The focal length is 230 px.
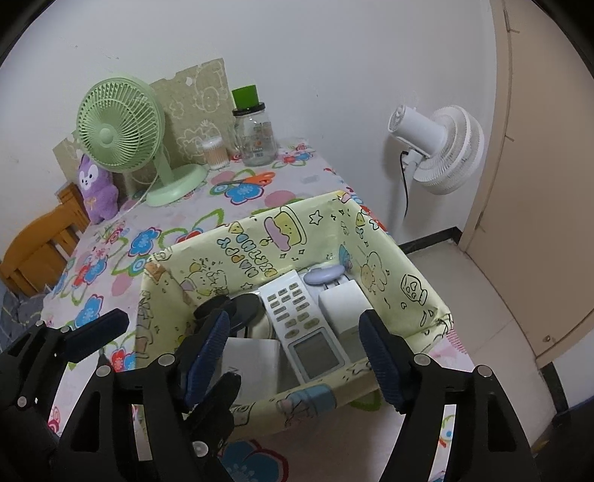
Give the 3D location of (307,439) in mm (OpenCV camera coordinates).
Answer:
(10, 163, 139)

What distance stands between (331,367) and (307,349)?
0.083 feet

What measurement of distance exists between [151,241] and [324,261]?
320 millimetres

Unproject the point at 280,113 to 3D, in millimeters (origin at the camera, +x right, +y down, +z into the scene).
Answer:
(-42, -350, 569)

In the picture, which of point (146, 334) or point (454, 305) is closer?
point (146, 334)

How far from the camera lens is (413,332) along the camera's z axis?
139 mm

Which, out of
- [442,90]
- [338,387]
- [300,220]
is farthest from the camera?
[442,90]

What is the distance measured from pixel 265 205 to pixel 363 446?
35.9cm

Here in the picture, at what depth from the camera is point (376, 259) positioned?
17.1cm

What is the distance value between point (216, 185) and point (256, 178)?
3.68 inches

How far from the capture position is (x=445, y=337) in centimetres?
18.3

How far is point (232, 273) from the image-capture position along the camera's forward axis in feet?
0.712

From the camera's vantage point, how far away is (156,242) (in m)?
0.359

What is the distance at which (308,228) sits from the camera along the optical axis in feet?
0.713

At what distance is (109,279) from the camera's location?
313 mm

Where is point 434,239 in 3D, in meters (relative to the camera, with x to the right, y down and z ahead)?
(0.777, -0.020, 1.151)

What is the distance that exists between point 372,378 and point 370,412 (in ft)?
0.319

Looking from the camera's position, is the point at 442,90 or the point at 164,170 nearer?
the point at 164,170

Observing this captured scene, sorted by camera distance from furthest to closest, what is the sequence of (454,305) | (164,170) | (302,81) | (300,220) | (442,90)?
(454,305), (442,90), (302,81), (164,170), (300,220)

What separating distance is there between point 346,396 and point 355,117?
0.709 m

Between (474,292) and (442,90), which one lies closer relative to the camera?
(442,90)

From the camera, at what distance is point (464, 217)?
1.048m

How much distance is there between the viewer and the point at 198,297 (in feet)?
0.733
